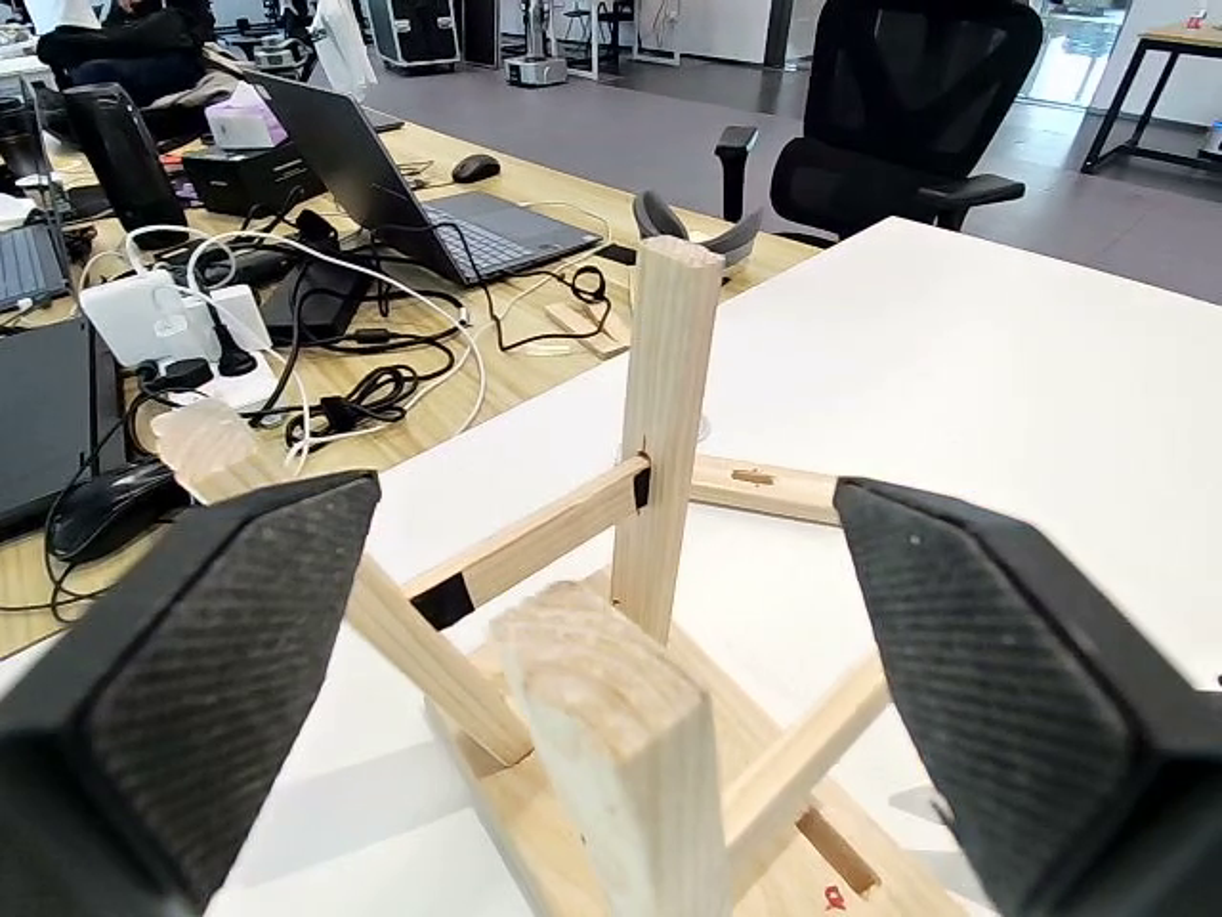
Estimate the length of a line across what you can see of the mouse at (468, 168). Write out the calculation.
True size ≈ 9.8 cm
Endpoints: (450, 172), (499, 163)
Size in pixels = sqrt((499 - 450)^2 + (172 - 163)^2) = 50 px
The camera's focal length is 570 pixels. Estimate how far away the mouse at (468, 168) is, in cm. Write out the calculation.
Distance = focal length * true size / size in pixels = 570 * 9.8 / 50 = 111.7 cm
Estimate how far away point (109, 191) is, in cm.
83.5
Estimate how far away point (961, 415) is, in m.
0.54
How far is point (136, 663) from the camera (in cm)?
5.0
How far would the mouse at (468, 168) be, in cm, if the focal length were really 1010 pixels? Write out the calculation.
Distance = focal length * true size / size in pixels = 1010 * 9.8 / 50 = 198.0 cm
